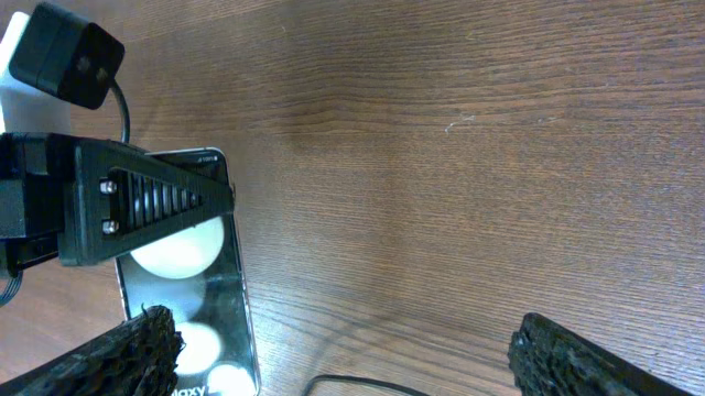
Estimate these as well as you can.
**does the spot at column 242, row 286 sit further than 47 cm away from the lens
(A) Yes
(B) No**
B

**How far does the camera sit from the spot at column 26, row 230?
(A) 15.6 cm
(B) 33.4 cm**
A

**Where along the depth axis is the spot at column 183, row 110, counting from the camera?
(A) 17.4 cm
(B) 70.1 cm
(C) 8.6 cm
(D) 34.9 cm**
D

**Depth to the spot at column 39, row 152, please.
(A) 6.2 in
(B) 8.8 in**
A

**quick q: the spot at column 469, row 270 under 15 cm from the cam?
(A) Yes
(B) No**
B

